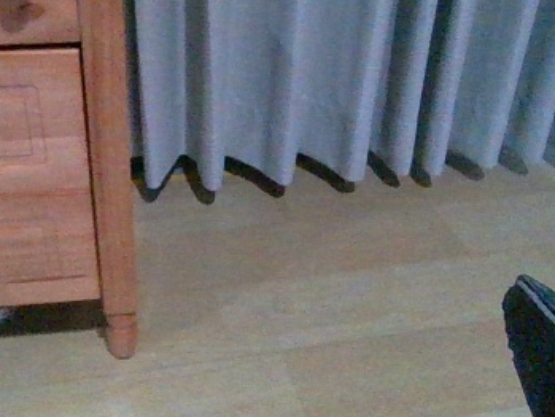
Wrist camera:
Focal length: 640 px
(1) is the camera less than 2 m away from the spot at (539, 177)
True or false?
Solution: True
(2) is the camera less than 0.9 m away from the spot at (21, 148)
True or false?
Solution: True
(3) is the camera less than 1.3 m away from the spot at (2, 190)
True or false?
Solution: True
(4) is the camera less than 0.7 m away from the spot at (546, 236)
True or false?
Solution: False
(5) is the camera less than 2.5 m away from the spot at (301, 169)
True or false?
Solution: True
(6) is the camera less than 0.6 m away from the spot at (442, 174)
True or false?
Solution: False
